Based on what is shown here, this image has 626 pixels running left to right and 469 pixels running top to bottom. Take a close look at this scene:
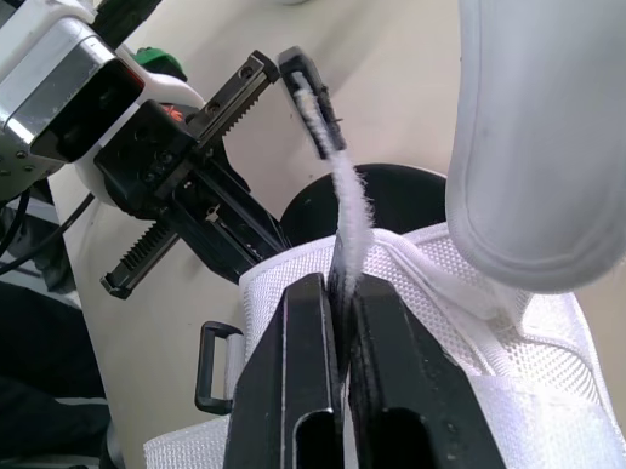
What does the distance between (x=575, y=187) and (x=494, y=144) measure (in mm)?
17

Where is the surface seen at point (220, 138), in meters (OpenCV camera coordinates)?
(-0.036, -0.036, 0.181)

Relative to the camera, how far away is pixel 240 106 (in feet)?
0.582

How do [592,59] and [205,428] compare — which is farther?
[205,428]

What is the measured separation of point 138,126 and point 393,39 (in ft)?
0.404

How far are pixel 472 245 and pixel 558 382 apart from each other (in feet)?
0.151

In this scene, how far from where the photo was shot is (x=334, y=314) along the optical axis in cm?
8.6

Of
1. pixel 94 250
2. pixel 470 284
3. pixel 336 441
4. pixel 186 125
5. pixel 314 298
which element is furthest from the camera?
pixel 94 250

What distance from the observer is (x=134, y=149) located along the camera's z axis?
0.176 m

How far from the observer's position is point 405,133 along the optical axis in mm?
199

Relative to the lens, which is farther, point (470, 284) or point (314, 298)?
point (470, 284)

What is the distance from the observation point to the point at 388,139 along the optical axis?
7.99 inches

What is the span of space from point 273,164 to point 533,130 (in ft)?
0.543

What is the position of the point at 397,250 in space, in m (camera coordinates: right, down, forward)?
(0.022, 0.004, 0.127)

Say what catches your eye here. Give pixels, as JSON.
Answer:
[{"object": "thin white strap", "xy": [340, 218]}]

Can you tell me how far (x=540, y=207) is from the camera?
0.085m

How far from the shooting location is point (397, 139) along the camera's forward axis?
0.658ft

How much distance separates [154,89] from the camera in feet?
0.616
